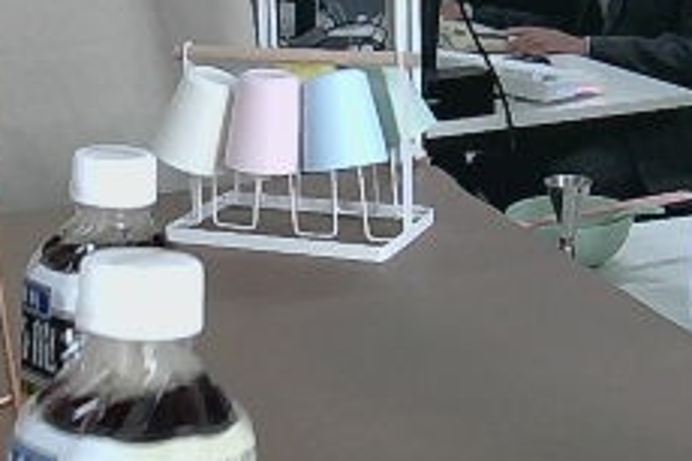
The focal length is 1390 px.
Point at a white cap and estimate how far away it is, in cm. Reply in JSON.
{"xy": [139, 293], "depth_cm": 31.2}
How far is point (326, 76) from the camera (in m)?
1.21
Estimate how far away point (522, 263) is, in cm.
120.6
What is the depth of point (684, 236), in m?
1.57
